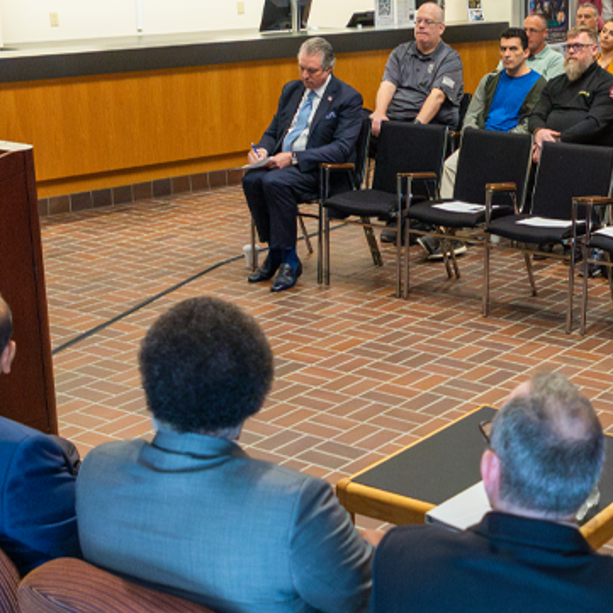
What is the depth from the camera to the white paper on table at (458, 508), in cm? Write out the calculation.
Edges: (428, 520), (484, 488)
Actual size parallel to the image plane ≈ 15.0 cm
Apparent size = sqrt((484 - 428)^2 + (520 - 488)^2) = 64 px
Focal length ≈ 1180 px
Depth = focal length * actual size / apparent size = 1180 * 15.0 / 64 = 276.6 cm
